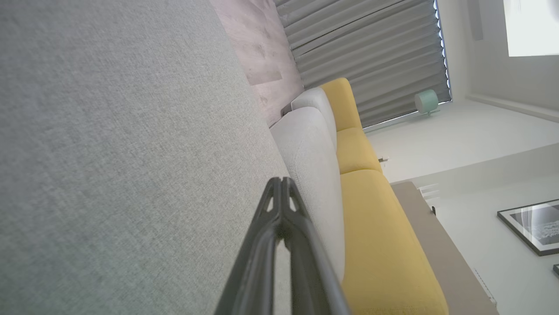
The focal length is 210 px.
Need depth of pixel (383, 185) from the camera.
1422mm
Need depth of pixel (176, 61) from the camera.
197mm
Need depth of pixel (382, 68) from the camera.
3160mm
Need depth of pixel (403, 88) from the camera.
3215mm
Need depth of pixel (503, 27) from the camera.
2124mm
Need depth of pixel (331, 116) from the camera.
2256mm
